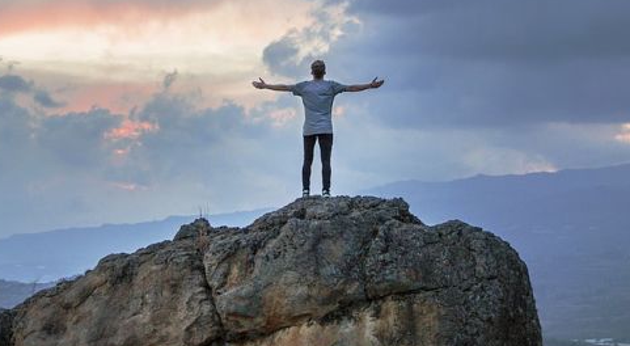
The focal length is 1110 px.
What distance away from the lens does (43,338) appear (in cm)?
1943

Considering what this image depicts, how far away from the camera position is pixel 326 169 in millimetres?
21549

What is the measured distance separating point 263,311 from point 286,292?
478mm

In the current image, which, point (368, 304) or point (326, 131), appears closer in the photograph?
point (368, 304)

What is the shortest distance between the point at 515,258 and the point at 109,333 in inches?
275

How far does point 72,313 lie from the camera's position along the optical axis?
63.9ft

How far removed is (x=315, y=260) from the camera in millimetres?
18011

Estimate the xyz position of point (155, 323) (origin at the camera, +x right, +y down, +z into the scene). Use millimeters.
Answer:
(-2695, 2530, 18640)

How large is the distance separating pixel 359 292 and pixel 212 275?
8.35 feet

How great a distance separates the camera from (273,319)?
705 inches

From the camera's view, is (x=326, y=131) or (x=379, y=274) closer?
(x=379, y=274)

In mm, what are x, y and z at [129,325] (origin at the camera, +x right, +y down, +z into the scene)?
(-3165, 2598, 18797)

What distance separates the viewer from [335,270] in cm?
1793

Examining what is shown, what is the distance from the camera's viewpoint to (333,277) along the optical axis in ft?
58.6

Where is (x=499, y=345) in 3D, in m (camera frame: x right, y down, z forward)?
(2.93, 2.73, 17.69)

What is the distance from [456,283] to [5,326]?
8.27 m

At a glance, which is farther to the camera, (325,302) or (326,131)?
(326,131)

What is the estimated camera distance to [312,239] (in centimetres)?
1822

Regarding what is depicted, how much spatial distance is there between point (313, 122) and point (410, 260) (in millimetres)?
4459

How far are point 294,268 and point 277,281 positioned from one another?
348mm

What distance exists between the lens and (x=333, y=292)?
17827 mm
